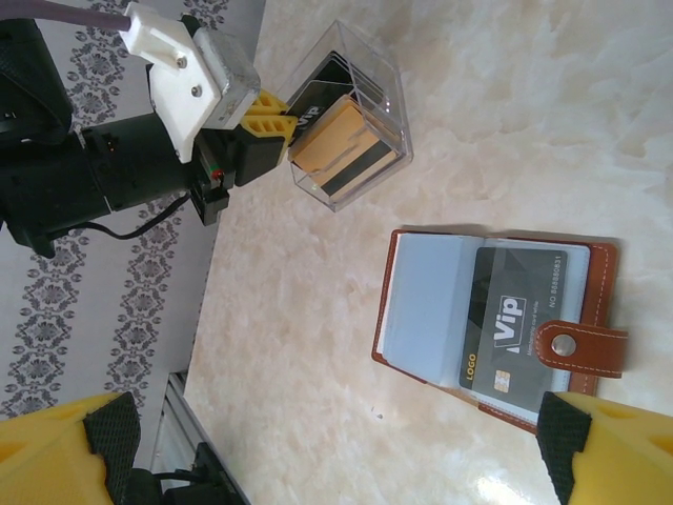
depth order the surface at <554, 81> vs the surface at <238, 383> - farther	The surface at <238, 383>
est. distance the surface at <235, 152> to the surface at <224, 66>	78 millimeters
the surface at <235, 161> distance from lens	302 millimeters
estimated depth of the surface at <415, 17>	353 millimeters
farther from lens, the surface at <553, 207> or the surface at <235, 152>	The surface at <235, 152>
